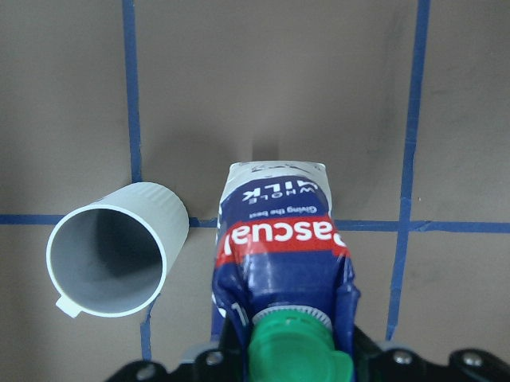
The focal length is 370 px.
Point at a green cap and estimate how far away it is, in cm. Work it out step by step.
Position in the image: (291, 349)
Endpoints: (249, 345), (333, 345)
Apparent size = 333 - 249 = 84 px
Real size ~ 2.9 cm
Distance = focal length * real size / apparent size = 370 * 2.9 / 84 = 12.8 cm
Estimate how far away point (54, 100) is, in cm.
32.7
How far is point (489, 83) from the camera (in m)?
0.312
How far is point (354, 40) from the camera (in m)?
0.308
